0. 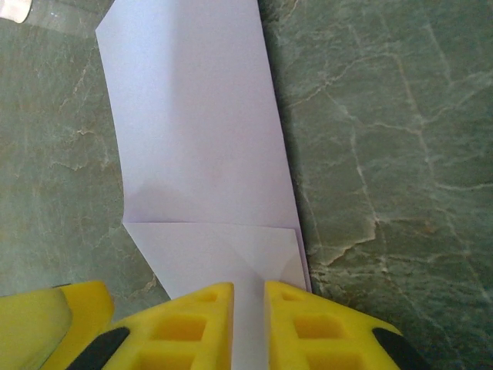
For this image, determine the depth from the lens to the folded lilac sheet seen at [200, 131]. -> 10.7cm, roughly.
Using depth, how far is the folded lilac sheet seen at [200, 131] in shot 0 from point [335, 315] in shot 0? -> 7.2cm or so.
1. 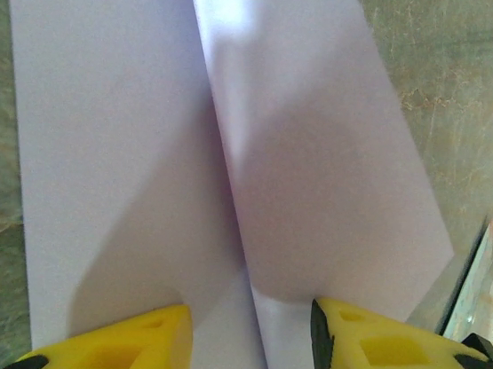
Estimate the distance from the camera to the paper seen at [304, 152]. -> I'd estimate 10.5cm.
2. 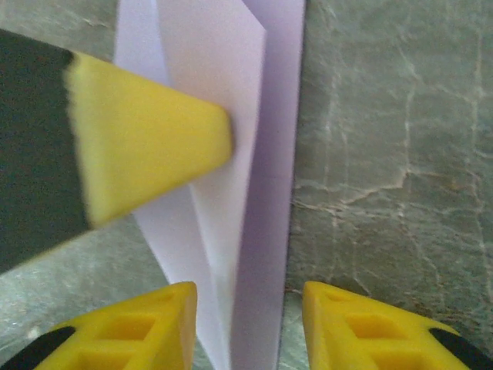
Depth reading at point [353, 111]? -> I'd estimate 8.7cm.
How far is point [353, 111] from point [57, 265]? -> 19.8cm
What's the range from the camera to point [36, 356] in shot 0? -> It's roughly 8.8cm from the lens.
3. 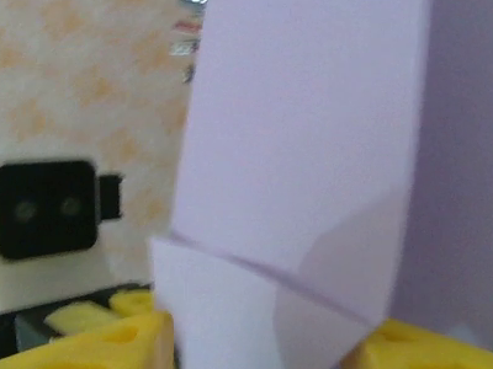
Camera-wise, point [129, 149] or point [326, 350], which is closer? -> I'd say point [326, 350].
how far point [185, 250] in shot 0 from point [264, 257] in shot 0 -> That's roughly 4.1cm.
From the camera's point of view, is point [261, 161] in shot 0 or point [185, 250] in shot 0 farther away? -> I'd go with point [185, 250] in shot 0.
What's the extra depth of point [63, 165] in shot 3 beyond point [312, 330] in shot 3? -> Around 11.6cm, I think.
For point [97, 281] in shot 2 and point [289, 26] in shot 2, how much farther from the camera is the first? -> I'd say 6.8cm.
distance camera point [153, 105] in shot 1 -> Estimated at 7.8cm.
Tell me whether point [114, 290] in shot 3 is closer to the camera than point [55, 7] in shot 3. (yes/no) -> yes
